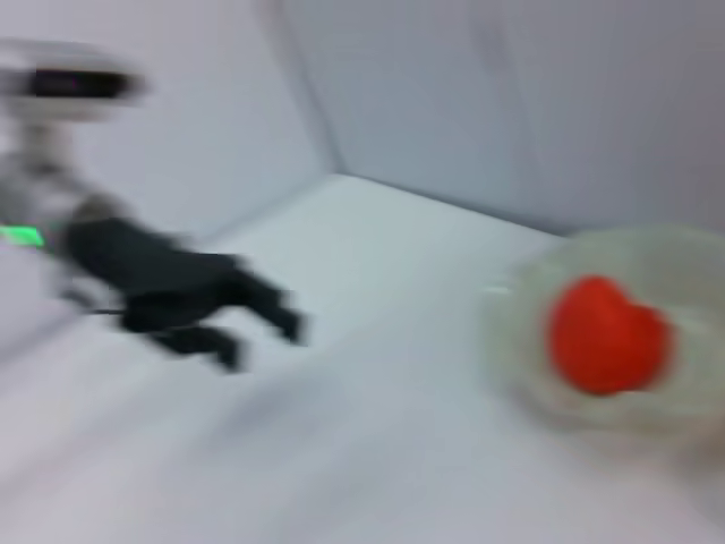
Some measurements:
i need the depth for the surface at [275, 25] Answer: 0.925 metres
Estimate the camera's range to the surface at [383, 169]. Answer: 0.949 metres
whats closer to the camera the surface at [666, 330] or the surface at [368, 115] Answer: the surface at [666, 330]
How far is the surface at [638, 184] from me, looking through this camera? Answer: 0.605 metres
If I drew a straight line from the surface at [666, 330] to the surface at [638, 184], how long would it be? Answer: 0.164 metres
Give me the depth of the surface at [270, 249]. Answer: 0.918 metres
Tell me how far into the scene the surface at [414, 313] sits, measured from the camera. Answer: 0.675 metres
